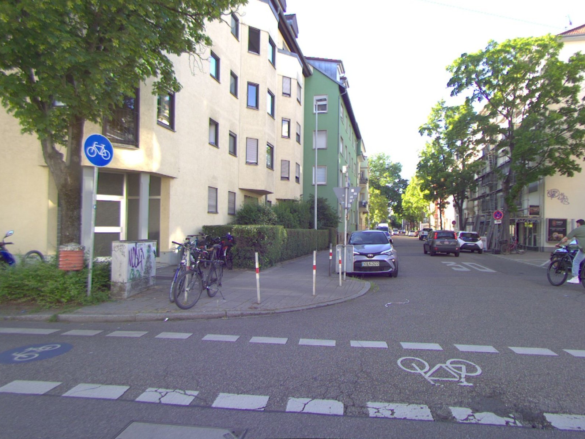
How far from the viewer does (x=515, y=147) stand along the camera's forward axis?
2187 cm

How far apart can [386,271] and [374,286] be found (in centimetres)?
286

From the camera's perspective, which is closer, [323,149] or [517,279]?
[517,279]

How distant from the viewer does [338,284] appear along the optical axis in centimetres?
922

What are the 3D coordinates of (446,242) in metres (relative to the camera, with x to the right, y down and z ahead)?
(8.77, 1.28, 20.14)

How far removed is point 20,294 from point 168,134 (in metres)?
6.69

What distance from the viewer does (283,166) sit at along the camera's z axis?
24.0m

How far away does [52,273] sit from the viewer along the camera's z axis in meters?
6.63

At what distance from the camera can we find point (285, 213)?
751 inches

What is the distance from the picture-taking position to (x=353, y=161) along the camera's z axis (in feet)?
153

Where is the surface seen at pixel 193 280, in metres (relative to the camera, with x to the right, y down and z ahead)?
(-1.88, 1.12, 6.92)

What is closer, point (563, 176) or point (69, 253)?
point (69, 253)

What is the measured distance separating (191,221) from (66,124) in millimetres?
6943

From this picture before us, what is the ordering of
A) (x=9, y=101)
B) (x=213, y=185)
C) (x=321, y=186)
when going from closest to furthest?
1. (x=9, y=101)
2. (x=213, y=185)
3. (x=321, y=186)

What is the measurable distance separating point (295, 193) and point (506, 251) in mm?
14364

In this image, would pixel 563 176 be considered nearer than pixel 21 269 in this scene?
No

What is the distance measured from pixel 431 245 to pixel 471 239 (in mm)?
6397

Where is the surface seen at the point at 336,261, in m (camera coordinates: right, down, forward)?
(1.13, 1.02, 9.07)

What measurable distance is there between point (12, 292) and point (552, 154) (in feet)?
84.8

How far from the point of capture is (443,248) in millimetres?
20691

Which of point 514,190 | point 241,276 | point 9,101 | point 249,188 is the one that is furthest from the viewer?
point 514,190

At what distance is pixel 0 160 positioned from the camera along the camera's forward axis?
10.7 m

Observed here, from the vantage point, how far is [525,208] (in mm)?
25021
